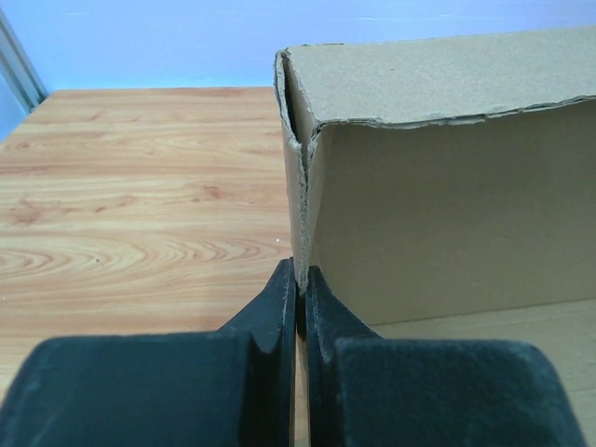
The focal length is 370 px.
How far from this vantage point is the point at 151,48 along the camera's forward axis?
0.524 meters

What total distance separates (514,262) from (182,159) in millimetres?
352

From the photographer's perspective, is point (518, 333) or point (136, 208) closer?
point (518, 333)

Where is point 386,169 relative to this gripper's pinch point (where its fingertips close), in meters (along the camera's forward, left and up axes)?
(0.011, -0.037, 0.043)

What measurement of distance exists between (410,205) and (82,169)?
0.392 meters

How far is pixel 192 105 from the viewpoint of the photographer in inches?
19.97

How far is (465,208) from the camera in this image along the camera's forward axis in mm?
177

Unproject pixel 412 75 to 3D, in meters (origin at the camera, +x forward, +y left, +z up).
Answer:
(0.107, -0.032, 0.045)

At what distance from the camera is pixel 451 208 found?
0.577 feet

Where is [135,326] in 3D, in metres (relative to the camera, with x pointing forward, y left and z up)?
(0.275, 0.128, -0.076)

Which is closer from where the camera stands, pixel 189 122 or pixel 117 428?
pixel 117 428

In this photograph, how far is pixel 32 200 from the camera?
37.6 centimetres

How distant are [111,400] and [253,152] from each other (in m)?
0.413

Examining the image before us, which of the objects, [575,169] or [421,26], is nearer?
[575,169]

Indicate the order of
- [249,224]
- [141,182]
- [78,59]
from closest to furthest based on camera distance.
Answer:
[249,224] < [141,182] < [78,59]

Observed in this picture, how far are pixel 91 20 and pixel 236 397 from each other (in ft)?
2.042

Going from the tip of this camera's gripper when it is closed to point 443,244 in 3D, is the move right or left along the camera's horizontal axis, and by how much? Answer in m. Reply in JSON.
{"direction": "right", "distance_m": 0.074}

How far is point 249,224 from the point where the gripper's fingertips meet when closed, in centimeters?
20.5

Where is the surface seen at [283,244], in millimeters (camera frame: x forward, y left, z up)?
(329, 18, -16)

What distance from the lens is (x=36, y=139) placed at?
456mm

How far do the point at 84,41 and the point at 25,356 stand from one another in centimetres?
45.5

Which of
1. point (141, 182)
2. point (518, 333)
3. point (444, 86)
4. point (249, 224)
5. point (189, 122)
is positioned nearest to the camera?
point (444, 86)

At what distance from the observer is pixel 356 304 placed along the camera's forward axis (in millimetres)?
211

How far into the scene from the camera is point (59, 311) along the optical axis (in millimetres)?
284

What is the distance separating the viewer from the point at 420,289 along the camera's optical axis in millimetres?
210

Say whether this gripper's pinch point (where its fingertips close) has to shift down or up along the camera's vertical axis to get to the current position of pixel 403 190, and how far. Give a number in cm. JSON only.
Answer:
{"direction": "up", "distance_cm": 3.5}

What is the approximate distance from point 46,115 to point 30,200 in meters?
0.191
